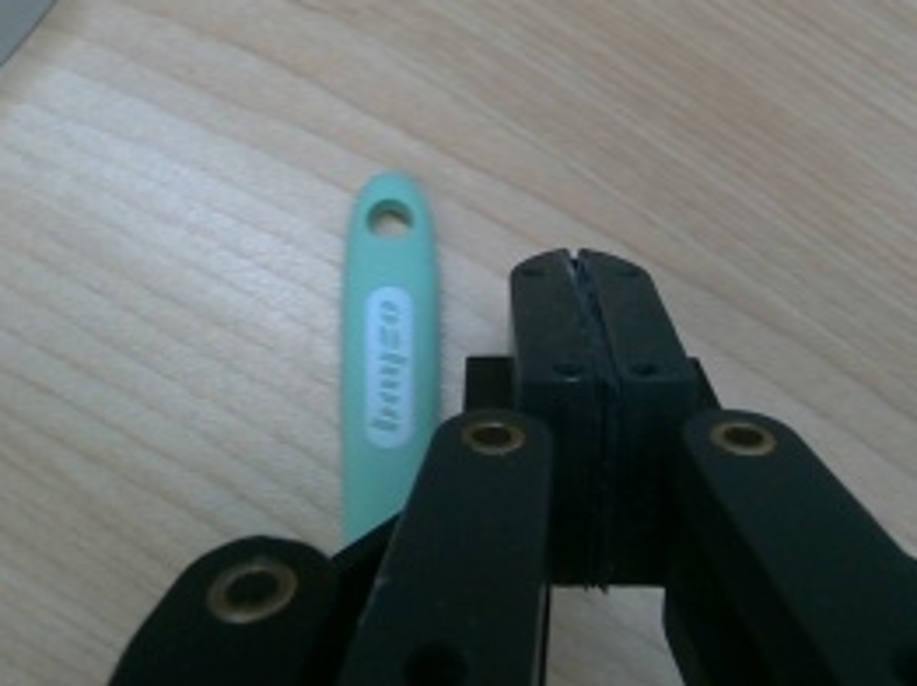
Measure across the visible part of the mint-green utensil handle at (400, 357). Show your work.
Real size ≈ 1.5 cm
Edge pixels: (341, 357), (439, 357)
Size in pixels = 439 - 341 = 98 px
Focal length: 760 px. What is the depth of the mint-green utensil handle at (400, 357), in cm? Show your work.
Distance from the camera = focal length · real size / size in pixels = 760 · 1.5 / 98 = 11.6 cm
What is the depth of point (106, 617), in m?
0.107
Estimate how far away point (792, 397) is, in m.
0.129
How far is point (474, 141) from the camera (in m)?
0.139
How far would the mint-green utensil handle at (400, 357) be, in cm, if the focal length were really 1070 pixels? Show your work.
Distance from the camera = focal length · real size / size in pixels = 1070 · 1.5 / 98 = 16.4 cm
